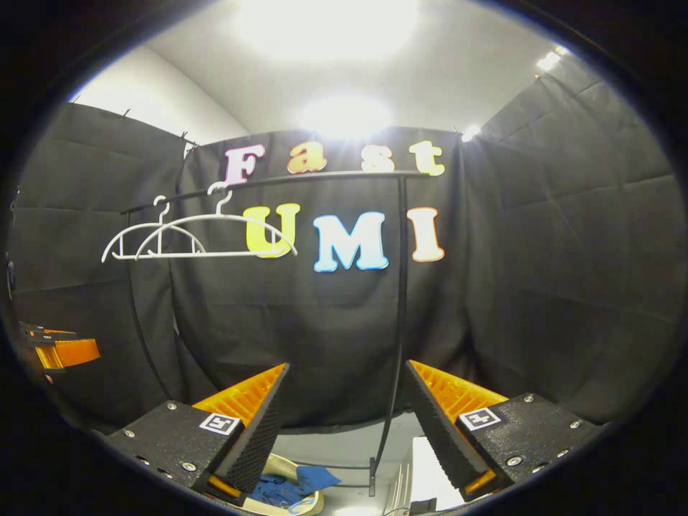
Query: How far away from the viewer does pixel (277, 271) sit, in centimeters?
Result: It's roughly 105.6 centimeters from the lens.
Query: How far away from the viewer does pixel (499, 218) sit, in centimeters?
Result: It's roughly 82.7 centimeters from the lens.
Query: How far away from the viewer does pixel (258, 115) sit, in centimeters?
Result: It's roughly 230.6 centimeters from the lens.
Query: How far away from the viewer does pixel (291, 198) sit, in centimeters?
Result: It's roughly 112.8 centimeters from the lens.
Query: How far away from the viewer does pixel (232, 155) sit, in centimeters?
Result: It's roughly 113.7 centimeters from the lens.
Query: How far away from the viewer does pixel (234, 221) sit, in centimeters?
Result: It's roughly 111.2 centimeters from the lens.
